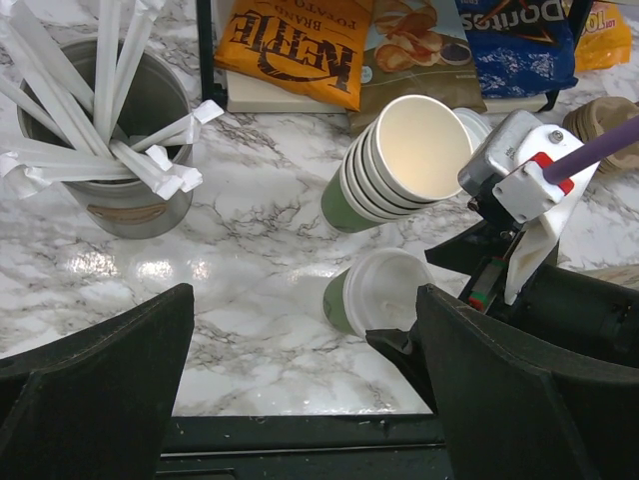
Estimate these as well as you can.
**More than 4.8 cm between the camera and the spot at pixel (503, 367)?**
yes

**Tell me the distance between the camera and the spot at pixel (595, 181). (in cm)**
62.0

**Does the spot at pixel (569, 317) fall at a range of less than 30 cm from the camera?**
yes

